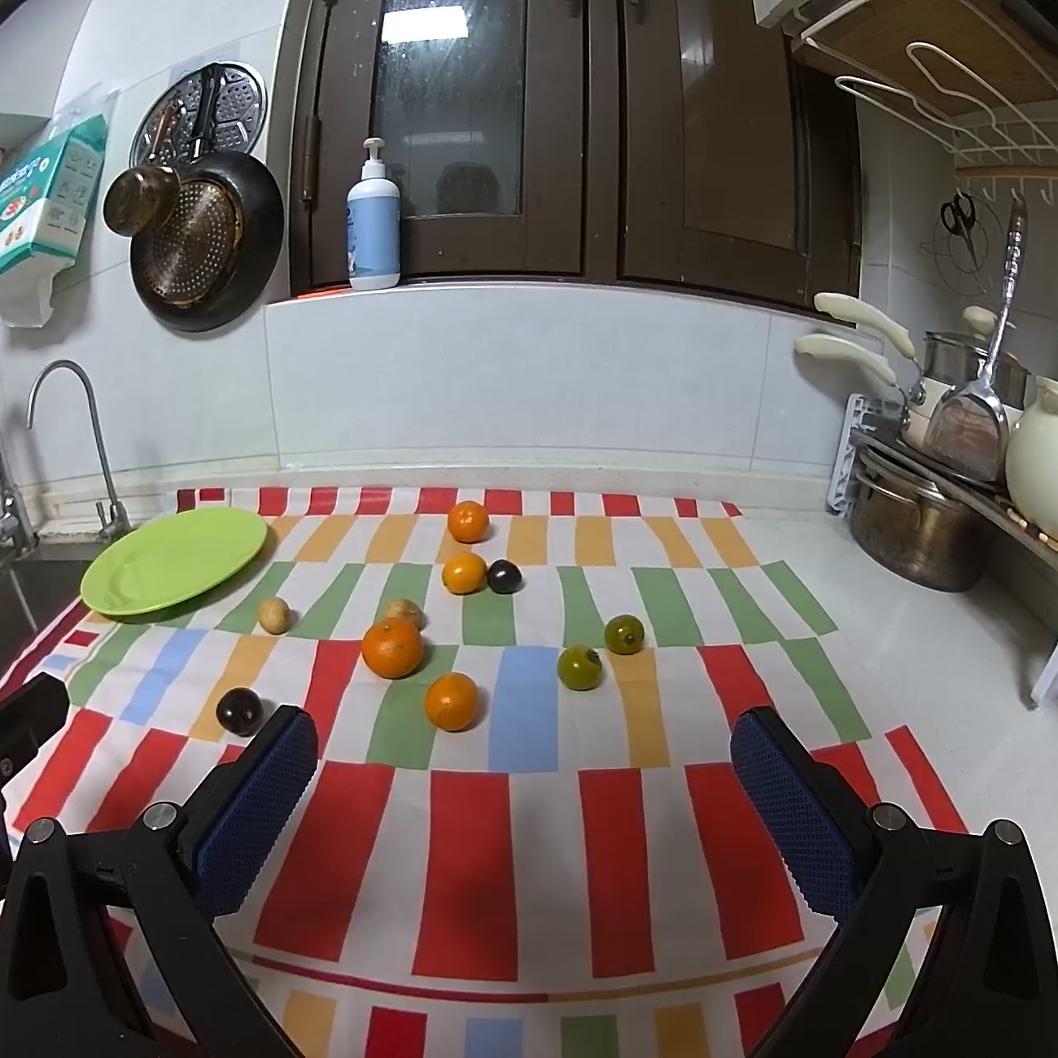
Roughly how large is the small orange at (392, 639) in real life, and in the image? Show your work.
Physical size ~ 3.9 cm
Endpoints: (392, 617), (392, 678)
Size in pixels = 678 - 617 = 61 px
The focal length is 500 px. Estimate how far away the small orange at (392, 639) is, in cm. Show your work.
Distance from the camera = focal length * physical size / size in pixels = 500 * 3.9 / 61 = 32.0 cm
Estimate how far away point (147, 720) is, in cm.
25.6
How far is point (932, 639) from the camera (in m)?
0.350
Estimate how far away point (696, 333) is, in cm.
50.3
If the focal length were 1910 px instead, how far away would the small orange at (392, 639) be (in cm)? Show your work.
Distance from the camera = focal length * physical size / size in pixels = 1910 * 3.9 / 61 = 122.1 cm
